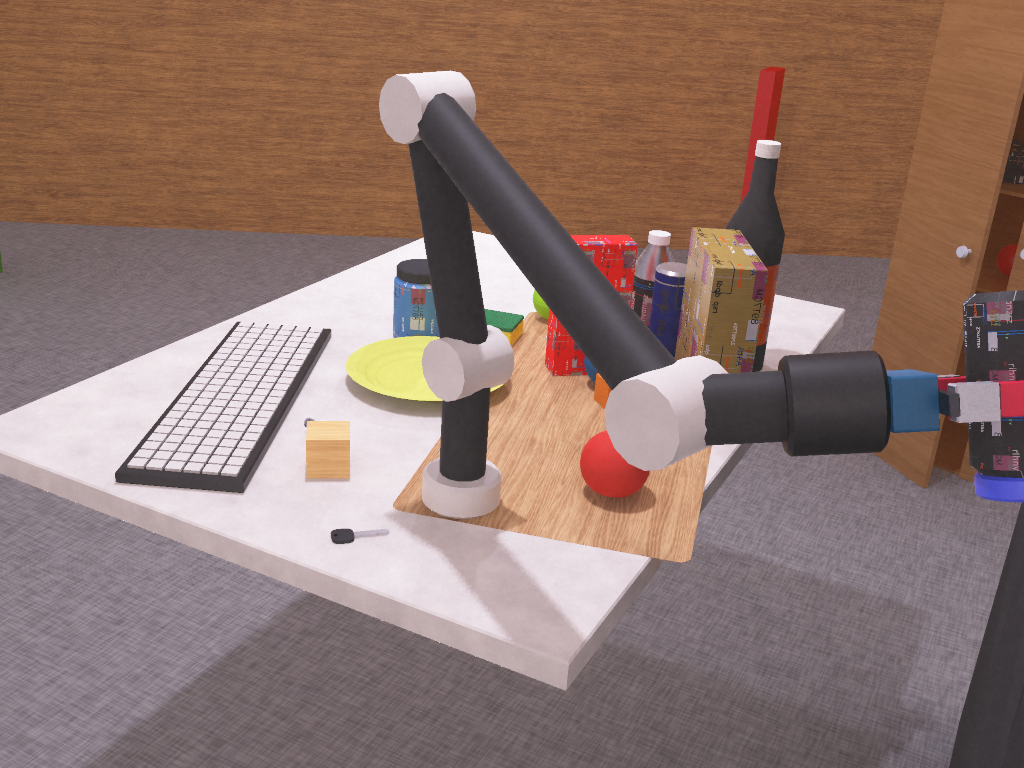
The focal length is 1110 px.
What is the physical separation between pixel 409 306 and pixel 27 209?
10.703ft

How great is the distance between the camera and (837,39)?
13.666 feet

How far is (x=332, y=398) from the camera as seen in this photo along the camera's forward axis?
133.6cm

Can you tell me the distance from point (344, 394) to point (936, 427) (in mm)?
819

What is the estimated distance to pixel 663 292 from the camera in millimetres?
1448

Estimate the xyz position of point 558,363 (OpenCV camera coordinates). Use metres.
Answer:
(0.060, -0.026, 1.434)

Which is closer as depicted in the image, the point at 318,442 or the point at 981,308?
the point at 981,308

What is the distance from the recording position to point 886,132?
4.323 metres

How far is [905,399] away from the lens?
0.671m

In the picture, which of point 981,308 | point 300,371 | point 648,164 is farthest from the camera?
point 648,164

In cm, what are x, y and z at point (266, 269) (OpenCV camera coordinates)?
(-85.9, -40.1, 390.1)

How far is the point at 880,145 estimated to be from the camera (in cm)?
434.2

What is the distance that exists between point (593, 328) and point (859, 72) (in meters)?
3.854

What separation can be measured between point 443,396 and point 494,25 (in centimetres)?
327.7

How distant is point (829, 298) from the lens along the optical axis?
4.007 m

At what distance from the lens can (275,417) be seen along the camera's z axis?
1.247m

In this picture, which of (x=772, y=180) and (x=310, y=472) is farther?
(x=772, y=180)
